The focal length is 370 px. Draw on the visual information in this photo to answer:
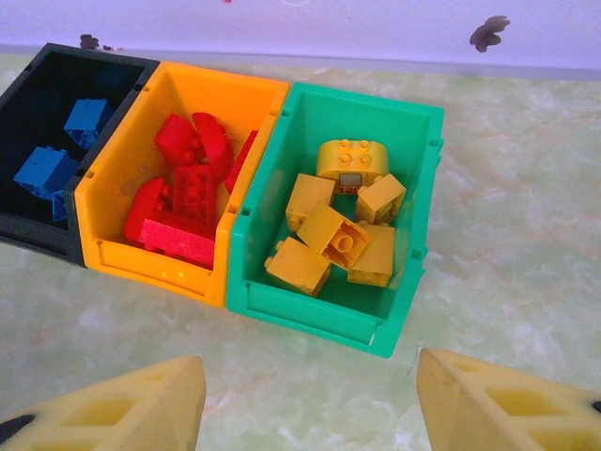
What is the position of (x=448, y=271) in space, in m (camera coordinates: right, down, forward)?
(0.119, 0.037, 0.298)

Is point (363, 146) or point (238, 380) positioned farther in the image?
point (363, 146)

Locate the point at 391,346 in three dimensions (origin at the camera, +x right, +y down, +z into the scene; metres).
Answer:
(0.058, 0.079, 0.241)

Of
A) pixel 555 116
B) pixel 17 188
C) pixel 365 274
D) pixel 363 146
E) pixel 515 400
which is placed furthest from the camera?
pixel 555 116

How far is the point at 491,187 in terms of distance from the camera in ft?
1.085

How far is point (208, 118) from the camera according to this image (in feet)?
1.117

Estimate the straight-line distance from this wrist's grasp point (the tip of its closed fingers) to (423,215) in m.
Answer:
0.168

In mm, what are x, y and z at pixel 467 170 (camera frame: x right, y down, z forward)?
(153, -52, 340)

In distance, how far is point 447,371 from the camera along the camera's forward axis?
7.6cm

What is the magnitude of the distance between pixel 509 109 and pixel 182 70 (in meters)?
0.319

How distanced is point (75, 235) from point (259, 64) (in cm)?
27.9

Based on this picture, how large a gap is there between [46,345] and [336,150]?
0.284 m

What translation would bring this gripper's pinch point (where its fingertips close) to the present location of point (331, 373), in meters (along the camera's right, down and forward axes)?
(0.020, 0.072, 0.177)

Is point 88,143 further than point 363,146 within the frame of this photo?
Yes

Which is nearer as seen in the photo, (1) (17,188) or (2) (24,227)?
(2) (24,227)

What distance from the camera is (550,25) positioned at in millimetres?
373

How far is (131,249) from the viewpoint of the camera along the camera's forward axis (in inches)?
10.73

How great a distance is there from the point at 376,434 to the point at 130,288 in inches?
8.85

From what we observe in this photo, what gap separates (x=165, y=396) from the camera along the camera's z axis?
7.1cm

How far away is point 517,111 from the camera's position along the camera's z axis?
36.7 centimetres

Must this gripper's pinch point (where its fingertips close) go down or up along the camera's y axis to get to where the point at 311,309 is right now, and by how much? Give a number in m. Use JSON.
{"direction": "down", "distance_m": 0.020}

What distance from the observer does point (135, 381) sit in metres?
0.076

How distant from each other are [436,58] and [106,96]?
364 millimetres

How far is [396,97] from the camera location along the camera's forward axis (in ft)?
1.267

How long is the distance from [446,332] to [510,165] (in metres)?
0.173

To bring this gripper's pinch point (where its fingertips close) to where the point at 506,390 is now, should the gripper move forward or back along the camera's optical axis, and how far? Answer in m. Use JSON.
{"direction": "back", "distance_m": 0.023}

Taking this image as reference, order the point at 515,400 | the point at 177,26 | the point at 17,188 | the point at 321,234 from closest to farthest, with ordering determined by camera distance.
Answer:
the point at 515,400 < the point at 321,234 < the point at 17,188 < the point at 177,26
